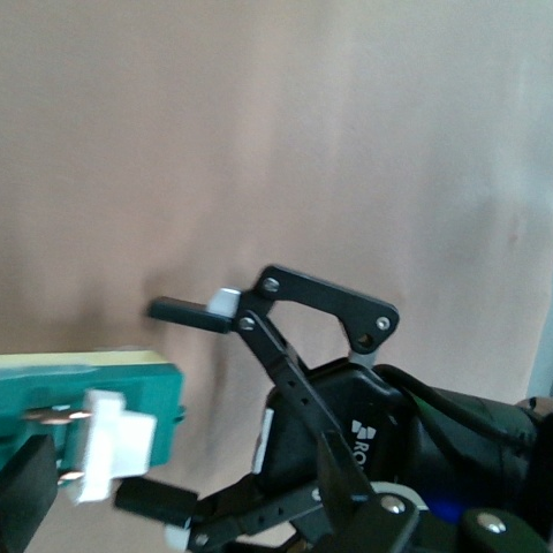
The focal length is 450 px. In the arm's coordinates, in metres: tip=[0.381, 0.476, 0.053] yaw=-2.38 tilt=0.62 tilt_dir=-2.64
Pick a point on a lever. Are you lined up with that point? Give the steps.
Lever: pixel (113, 447)
Going straight down, the gripper lands at: (150, 406)
Offset right in the image ≈ -0.023 m
Offset up in the image ≈ -0.003 m
Image right, in the arm's axes = (cos(yaw), sin(yaw)) = (cos(-2.38), sin(-2.38)) = (-0.724, -0.690)
Image up, in the arm's axes = (-sin(yaw), cos(yaw)) = (0.690, -0.724)
Move = offset right * image right + offset up * image up = -0.023 * (-0.724, -0.690) + (-0.003) * (0.690, -0.724) = (0.015, 0.018) m
New position = tip + move = (0.381, 0.476) + (0.015, 0.018) = (0.396, 0.494) m
Distance to move = sqrt(0.015^2 + 0.018^2) = 0.023 m
Lined up (within 0.02 m)? 0.023 >= 0.02, so no
